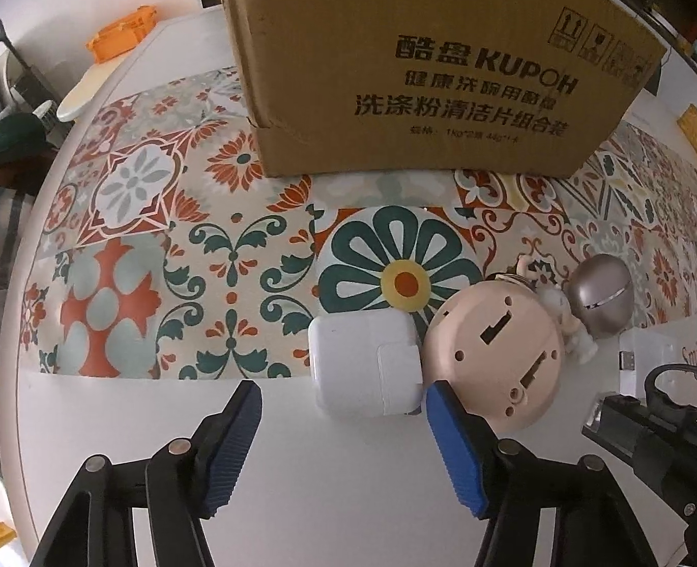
What's the 3D distance the point at column 131, row 360 to the point at column 560, row 323?
22.9 cm

What's the camera's distance to the point at column 269, row 117?
13.1 cm

how far the point at column 269, row 117 from the point at column 113, row 439
19.0 cm

